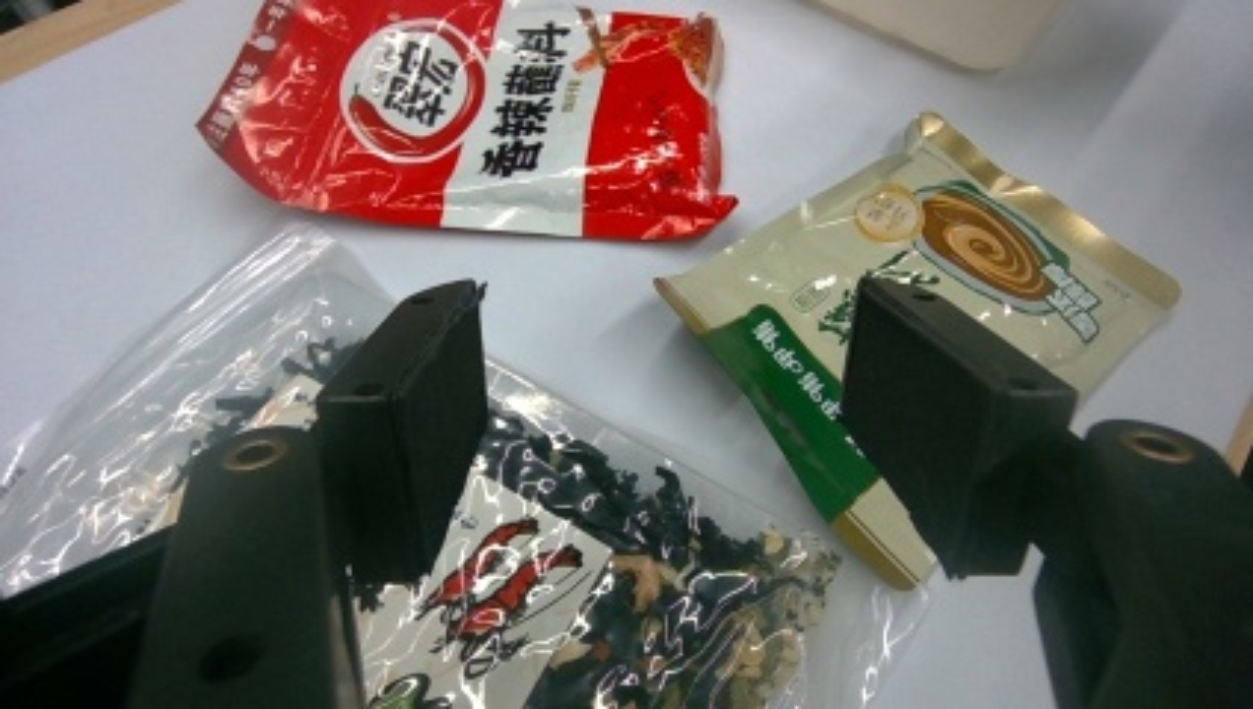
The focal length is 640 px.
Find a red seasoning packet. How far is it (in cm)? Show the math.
Location: (480, 113)
Endpoints: (215, 97), (717, 130)
Apparent size = √((717 − 215)² + (130 − 97)²) = 503 px
Actual size ≈ 21.0 cm
Depth = focal length × actual size / apparent size = 640 × 21.0 / 503 = 26.7 cm
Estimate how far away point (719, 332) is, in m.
0.230
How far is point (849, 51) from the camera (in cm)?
33.8
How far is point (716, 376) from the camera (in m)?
0.238
